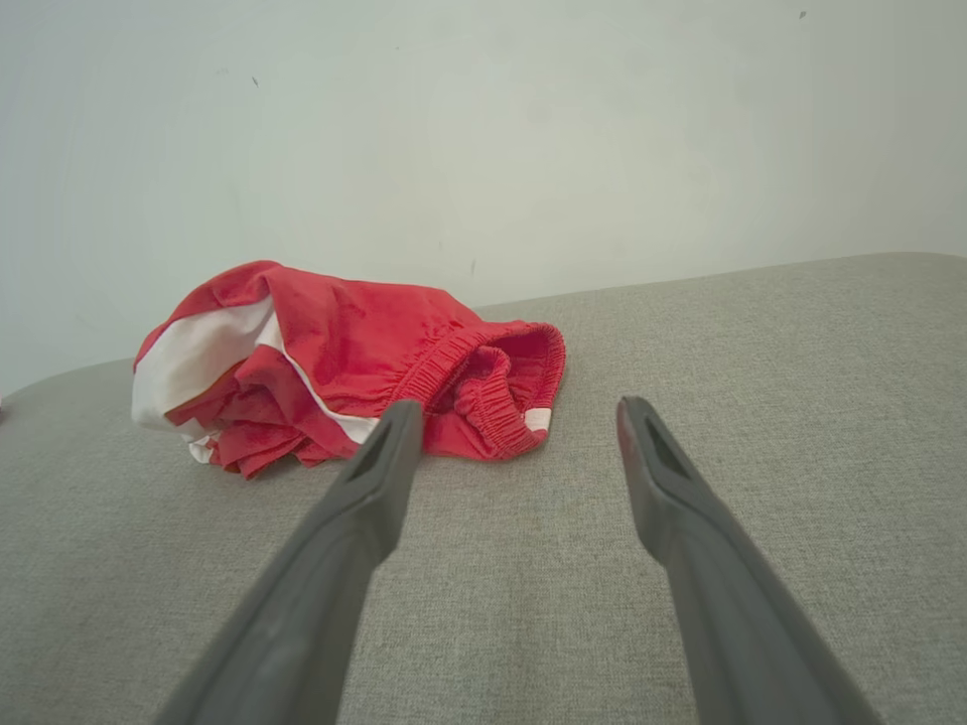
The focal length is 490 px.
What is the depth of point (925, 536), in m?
0.19
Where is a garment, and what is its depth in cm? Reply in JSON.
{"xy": [287, 350], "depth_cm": 24.5}
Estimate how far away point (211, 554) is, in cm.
24.7
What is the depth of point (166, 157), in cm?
58.5
